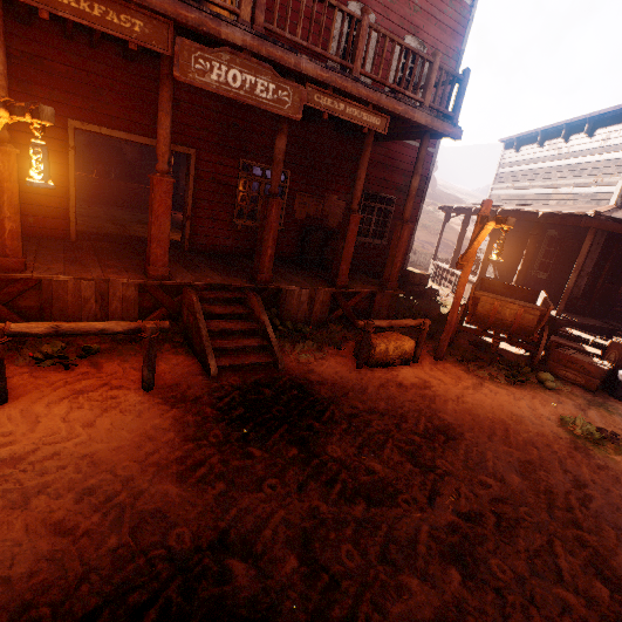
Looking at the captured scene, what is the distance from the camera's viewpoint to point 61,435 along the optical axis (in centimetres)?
384

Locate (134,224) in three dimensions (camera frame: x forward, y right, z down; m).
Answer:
(11.87, -5.46, -2.65)

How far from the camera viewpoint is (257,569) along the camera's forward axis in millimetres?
2820

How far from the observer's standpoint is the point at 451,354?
857cm

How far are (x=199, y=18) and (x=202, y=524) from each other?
20.3 ft

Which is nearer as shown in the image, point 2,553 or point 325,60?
point 2,553

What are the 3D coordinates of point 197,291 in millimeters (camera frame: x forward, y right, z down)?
(6797, -2033, -338)

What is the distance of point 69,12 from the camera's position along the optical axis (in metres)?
4.66

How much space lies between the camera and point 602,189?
11.8 metres

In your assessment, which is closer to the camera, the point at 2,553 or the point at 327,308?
the point at 2,553

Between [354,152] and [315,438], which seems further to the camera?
[354,152]

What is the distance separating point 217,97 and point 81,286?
5.42m

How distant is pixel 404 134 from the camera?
9.68 metres

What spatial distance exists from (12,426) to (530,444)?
652cm

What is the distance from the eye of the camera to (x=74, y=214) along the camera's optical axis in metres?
7.91

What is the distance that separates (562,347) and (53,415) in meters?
10.1

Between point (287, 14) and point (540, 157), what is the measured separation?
13.4 meters

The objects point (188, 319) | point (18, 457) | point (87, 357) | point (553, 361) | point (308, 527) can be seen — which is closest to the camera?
point (308, 527)

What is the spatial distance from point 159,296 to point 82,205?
391 inches

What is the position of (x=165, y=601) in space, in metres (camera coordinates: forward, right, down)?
(2.48, -0.99, 1.99)

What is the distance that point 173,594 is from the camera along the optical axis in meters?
2.52

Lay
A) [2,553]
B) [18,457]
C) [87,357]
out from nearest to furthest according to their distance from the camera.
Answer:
[2,553]
[18,457]
[87,357]

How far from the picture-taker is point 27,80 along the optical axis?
7.02m
